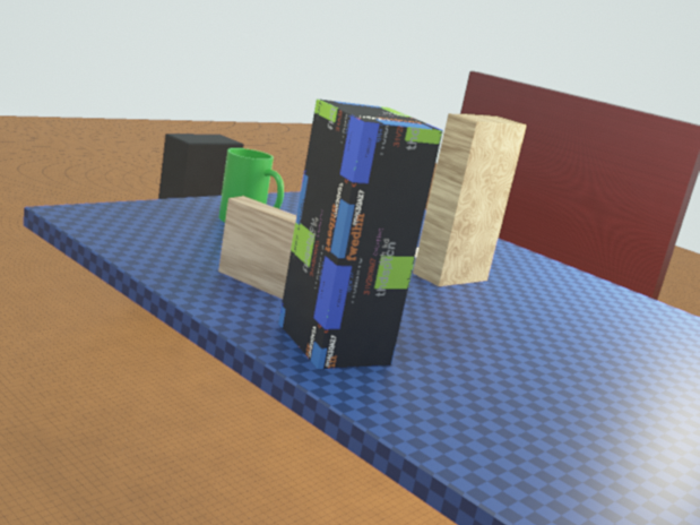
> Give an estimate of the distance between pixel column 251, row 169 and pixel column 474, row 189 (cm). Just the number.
33.1
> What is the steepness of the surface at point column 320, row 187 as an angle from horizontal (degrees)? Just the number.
90
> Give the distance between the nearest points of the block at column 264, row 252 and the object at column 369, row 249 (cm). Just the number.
6.7
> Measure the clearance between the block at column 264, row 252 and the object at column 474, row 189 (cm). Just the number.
22.5
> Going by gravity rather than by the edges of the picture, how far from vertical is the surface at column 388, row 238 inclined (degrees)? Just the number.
0
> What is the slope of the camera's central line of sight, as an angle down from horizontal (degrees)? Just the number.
18
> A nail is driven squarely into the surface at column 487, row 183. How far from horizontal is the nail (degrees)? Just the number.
0
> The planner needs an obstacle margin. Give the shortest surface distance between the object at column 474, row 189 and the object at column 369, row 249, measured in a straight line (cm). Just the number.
22.8
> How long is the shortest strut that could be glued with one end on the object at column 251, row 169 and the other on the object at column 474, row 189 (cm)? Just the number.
21.7
